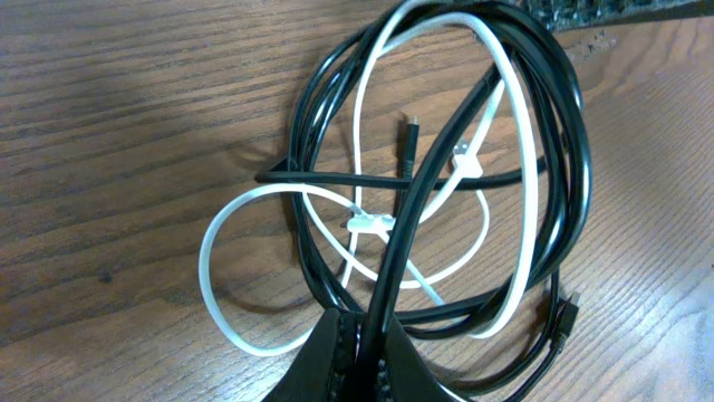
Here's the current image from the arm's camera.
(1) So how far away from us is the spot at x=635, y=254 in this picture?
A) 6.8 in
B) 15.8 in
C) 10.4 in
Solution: C
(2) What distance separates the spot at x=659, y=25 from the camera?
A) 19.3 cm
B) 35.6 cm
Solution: B
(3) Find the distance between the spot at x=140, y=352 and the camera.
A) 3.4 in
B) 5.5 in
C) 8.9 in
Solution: B
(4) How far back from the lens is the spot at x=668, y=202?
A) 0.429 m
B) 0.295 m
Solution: B
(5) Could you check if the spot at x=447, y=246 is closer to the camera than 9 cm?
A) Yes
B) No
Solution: B
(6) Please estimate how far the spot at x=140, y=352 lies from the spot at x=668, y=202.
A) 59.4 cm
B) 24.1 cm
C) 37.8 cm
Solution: C
